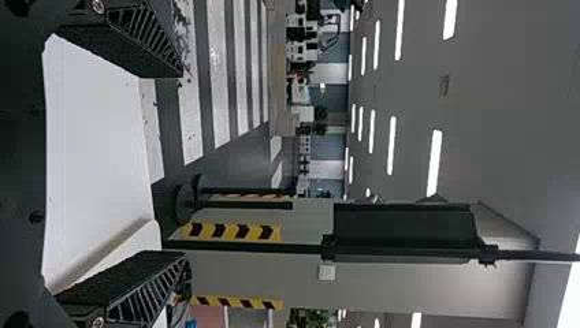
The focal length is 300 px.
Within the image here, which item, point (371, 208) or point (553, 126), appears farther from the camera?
point (553, 126)

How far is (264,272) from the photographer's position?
237.9cm

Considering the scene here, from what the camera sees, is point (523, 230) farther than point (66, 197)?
Yes

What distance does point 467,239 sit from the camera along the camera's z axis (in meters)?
1.473

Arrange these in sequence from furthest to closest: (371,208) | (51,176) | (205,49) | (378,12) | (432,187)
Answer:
(378,12) > (432,187) > (205,49) > (371,208) > (51,176)

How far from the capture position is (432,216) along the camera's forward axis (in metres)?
1.511

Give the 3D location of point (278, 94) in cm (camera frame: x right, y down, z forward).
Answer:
(-38.3, -159.8, 700.3)

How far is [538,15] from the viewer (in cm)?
220.2

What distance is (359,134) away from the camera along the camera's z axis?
10.945 m

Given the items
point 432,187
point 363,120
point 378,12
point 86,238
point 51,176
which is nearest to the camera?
point 51,176

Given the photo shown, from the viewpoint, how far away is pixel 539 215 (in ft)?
7.012

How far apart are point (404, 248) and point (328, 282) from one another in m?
1.082

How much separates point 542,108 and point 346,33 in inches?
492.72

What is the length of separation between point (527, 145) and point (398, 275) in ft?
4.648

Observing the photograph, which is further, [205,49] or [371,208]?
[205,49]

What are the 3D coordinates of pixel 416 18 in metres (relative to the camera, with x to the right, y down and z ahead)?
(2.023, -2.401, 4.899)

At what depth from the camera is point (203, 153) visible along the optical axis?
2797 millimetres

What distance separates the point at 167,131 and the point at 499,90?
9.247 feet

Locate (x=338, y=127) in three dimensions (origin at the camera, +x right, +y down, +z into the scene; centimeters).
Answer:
(208.1, -165.9, 1411.0)

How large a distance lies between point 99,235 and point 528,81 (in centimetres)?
289.5

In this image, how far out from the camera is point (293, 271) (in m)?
2.359

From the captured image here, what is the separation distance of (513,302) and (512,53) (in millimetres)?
2020

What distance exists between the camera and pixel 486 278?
225.0 centimetres
